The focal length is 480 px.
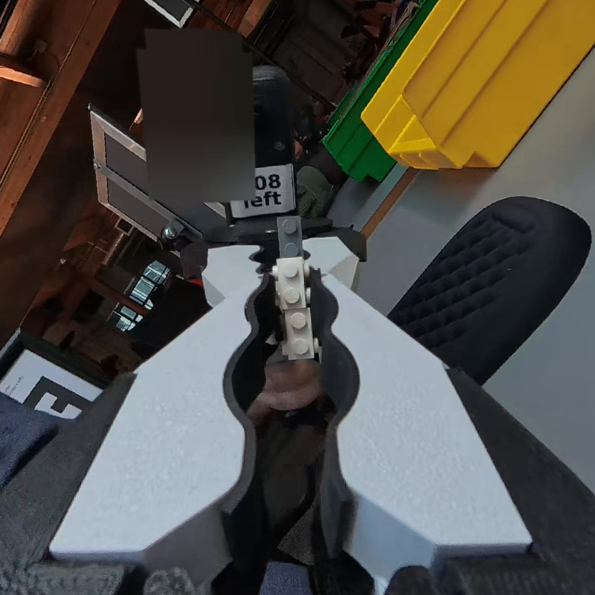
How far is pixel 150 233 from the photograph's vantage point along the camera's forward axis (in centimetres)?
82.2

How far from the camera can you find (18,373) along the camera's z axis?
73.9cm

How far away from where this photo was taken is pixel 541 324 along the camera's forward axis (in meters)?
0.228

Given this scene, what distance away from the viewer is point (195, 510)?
0.219 ft

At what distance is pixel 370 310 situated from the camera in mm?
113

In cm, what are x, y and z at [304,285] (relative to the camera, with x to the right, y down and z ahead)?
(0.2, -0.3, 14.4)

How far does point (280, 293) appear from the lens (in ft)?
0.476

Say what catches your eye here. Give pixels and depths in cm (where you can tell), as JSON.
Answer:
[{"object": "green bin", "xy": [362, 145]}, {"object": "dark grey plate", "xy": [287, 236], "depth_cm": 16.3}]

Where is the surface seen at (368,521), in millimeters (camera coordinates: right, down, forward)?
(10, 33, 67)

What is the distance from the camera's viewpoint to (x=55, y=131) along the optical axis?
4.902 metres

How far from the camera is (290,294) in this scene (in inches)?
5.63
